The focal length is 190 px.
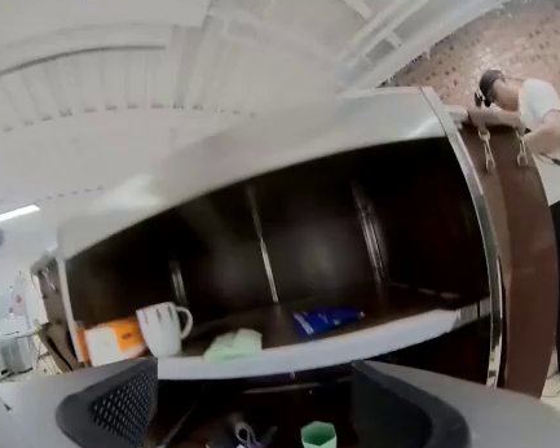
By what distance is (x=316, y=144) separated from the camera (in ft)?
0.765

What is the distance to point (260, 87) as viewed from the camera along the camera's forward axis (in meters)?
2.176

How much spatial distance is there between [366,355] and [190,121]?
2.578 meters

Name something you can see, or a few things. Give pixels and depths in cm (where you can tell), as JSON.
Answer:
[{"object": "blue packet", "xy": [326, 316]}, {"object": "green cloth", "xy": [233, 345], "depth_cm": 26.3}, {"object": "orange box", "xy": [109, 341], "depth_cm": 23.4}, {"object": "person", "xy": [545, 148]}, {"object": "green cup", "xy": [318, 443]}, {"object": "white mug", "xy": [161, 325], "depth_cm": 27.5}]

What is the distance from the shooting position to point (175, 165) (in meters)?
0.245

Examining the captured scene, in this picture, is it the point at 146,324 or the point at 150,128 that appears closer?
the point at 146,324

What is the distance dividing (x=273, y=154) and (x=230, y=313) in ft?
1.968

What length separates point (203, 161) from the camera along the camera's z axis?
0.791 ft

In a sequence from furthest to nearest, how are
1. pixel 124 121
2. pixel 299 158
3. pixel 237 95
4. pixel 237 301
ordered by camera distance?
pixel 237 95
pixel 124 121
pixel 237 301
pixel 299 158

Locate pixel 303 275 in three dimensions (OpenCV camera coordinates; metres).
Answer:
(0.081, 0.172, 0.649)

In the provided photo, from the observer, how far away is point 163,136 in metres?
2.329

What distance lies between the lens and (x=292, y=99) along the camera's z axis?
249.0cm

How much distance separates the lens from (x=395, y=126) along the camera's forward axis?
0.231 m

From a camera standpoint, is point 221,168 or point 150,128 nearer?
point 221,168

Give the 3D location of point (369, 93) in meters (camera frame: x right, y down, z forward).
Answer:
(0.121, -0.177, 0.240)

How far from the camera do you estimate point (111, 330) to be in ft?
0.789

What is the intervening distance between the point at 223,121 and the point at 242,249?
7.236ft

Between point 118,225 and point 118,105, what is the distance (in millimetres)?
2379
